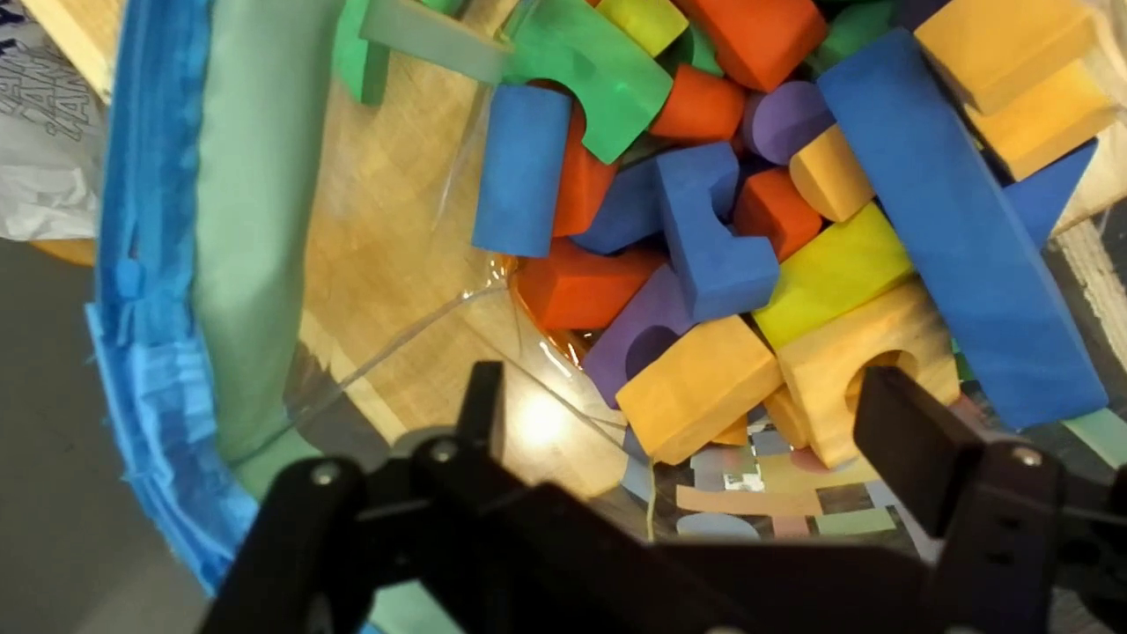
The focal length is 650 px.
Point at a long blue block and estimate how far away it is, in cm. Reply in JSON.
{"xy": [959, 230], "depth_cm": 25.7}
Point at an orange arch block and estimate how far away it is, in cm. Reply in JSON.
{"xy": [844, 353], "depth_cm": 29.5}
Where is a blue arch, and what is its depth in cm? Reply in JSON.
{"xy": [704, 234], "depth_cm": 29.3}
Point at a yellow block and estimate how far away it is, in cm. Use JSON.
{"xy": [836, 273], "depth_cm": 29.9}
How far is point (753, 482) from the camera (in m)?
0.33
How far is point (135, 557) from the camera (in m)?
1.71
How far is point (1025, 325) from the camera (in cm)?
25.4
